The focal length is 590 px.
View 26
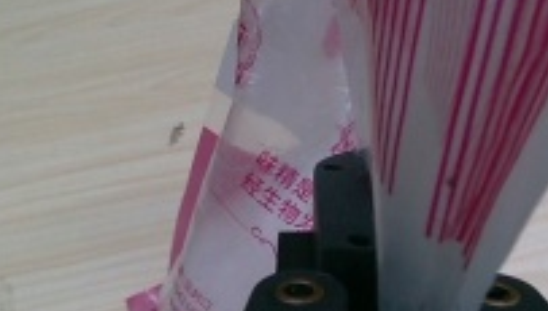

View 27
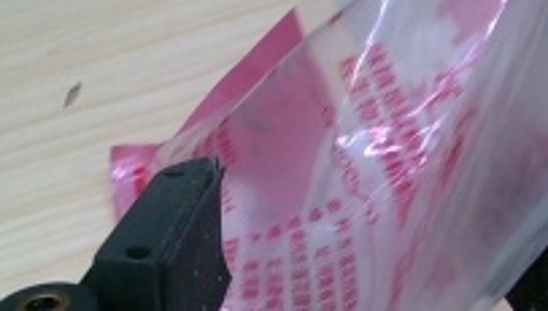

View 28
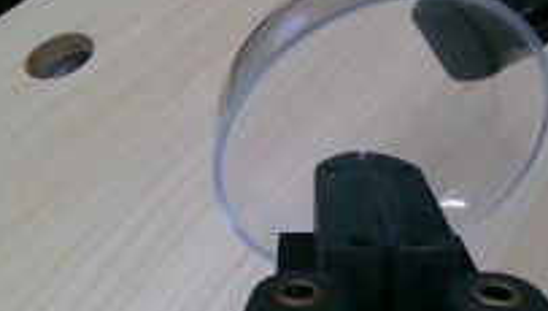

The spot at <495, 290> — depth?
Along the camera's viewing axis, the spot at <495, 290> is 7.3 centimeters out.

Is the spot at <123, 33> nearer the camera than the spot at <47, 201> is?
no

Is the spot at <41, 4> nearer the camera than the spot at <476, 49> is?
no

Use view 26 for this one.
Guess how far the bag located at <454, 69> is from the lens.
Relative to the camera, the bag located at <454, 69> sits at a depth of 5.7 centimeters.

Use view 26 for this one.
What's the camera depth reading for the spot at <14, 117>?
The depth of the spot at <14, 117> is 31.9 centimeters.

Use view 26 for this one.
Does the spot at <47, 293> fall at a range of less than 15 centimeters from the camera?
no

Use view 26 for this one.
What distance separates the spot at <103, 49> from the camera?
From the look of it, the spot at <103, 49> is 35.3 centimeters from the camera.

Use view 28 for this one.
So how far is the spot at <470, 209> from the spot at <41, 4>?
The straight-line distance between the spot at <470, 209> and the spot at <41, 4> is 42.3 centimeters.

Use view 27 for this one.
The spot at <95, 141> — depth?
From the lens, the spot at <95, 141> is about 25.8 centimeters away.

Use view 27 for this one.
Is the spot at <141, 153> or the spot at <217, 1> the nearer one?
Checking the spot at <141, 153> against the spot at <217, 1>, the one with less depth is the spot at <141, 153>.

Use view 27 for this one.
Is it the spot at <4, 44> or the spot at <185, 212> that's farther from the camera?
Between the spot at <4, 44> and the spot at <185, 212>, the greater distance from the camera belongs to the spot at <4, 44>.

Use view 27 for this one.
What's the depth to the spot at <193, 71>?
Looking through the camera, the spot at <193, 71> is about 28.1 centimeters away.

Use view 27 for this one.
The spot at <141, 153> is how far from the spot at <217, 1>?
The Euclidean distance from the spot at <217, 1> to the spot at <141, 153> measures 11.5 centimeters.

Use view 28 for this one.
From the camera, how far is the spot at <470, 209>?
The spot at <470, 209> appears at a camera distance of 15.3 centimeters.

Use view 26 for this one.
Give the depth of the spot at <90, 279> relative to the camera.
The camera is separated from the spot at <90, 279> by 24.6 centimeters.

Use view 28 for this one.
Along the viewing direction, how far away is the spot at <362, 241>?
The depth of the spot at <362, 241> is 8.6 centimeters.

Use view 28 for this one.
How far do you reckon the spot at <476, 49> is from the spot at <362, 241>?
As the crow flies, the spot at <476, 49> to the spot at <362, 241> is 8.0 centimeters.

